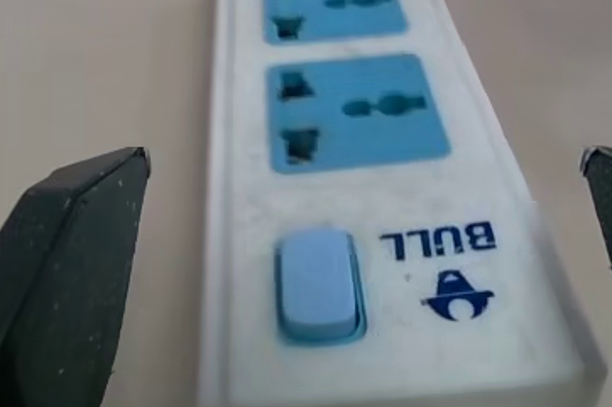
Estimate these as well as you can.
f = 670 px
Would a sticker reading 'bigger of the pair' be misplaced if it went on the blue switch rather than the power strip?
Yes.

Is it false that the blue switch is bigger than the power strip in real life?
Yes.

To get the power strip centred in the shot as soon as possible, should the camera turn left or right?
Right.

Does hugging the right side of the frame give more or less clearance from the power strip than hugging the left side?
Less.

